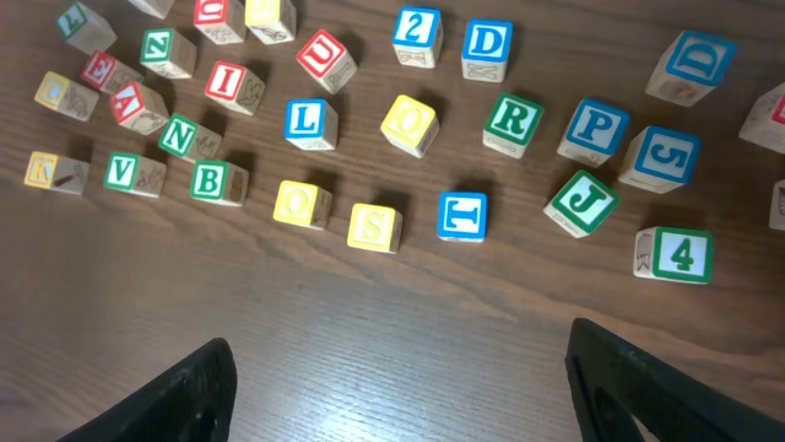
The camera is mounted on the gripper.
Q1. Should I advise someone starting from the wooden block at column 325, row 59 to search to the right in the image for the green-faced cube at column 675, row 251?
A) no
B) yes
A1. B

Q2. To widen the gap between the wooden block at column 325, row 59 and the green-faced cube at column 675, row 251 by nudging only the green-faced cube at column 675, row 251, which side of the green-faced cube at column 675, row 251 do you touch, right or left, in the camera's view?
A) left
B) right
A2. A

